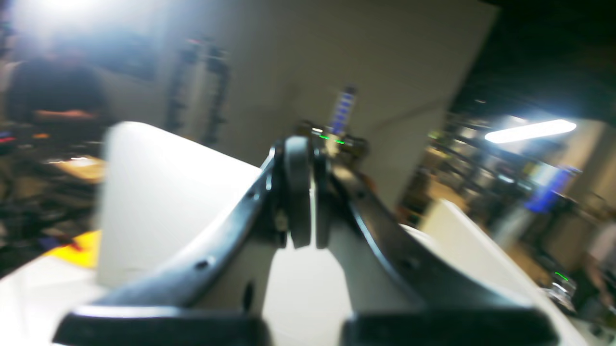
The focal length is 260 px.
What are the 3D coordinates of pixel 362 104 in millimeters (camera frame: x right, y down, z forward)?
(500, -642, 2443)

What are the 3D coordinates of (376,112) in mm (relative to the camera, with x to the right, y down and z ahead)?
(632, -563, 2451)

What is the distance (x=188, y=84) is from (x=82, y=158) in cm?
61.7

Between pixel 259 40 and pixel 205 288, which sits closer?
pixel 205 288

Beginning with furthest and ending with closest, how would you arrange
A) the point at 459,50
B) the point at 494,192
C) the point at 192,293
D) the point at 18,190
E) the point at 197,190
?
the point at 459,50
the point at 494,192
the point at 18,190
the point at 197,190
the point at 192,293

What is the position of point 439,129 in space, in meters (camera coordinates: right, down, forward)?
(1.212, -0.403, 2.426)

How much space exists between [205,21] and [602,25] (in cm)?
337.3

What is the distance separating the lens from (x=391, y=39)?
2.262m

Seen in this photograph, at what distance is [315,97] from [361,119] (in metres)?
0.477

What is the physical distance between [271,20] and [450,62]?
1601 mm

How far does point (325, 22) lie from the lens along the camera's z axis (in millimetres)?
2296

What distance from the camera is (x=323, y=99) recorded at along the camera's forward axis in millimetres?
2477

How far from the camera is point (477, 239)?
638mm

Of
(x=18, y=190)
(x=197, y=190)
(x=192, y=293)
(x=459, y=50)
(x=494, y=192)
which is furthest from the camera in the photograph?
(x=459, y=50)

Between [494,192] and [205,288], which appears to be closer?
[205,288]

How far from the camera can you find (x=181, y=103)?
148.1 centimetres

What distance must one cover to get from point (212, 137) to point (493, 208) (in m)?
1.595

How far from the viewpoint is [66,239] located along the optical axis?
2.661 ft

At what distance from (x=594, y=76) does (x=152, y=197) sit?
134.06 inches

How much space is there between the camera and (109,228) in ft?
2.075

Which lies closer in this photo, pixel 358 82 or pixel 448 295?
pixel 448 295

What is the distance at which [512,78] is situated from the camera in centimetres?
231.8

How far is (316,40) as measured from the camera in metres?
2.346
